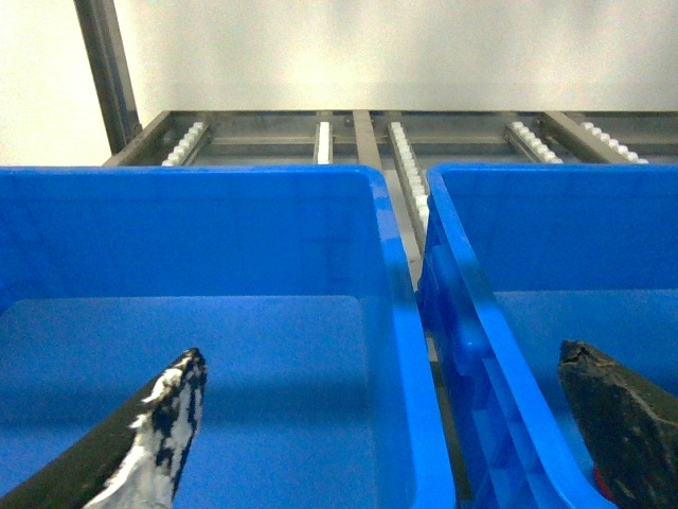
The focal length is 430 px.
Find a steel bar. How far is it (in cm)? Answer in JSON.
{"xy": [97, 18], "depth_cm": 75.0}
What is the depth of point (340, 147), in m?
0.973
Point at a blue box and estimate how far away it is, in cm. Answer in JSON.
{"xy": [271, 269], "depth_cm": 45.7}
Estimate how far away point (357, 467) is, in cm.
33.8
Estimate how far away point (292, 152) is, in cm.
98.7
